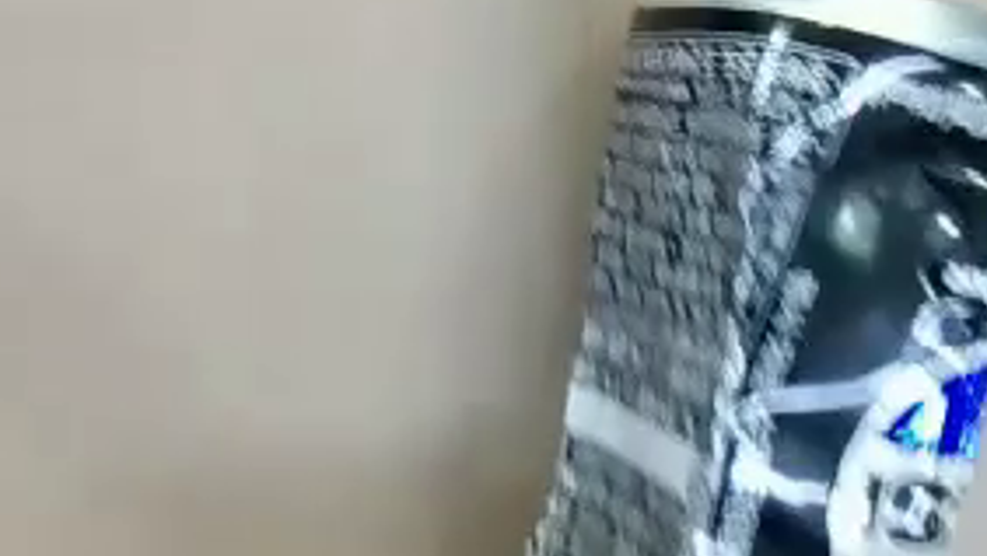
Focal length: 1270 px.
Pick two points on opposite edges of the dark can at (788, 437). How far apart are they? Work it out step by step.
Actual size ≈ 5.1 cm
Edges: (567, 393), (972, 474)
Apparent size = sqrt((972 - 567)^2 + (474 - 393)^2) = 413 px
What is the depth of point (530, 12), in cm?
16.5
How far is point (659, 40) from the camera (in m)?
0.141
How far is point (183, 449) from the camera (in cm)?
16.3
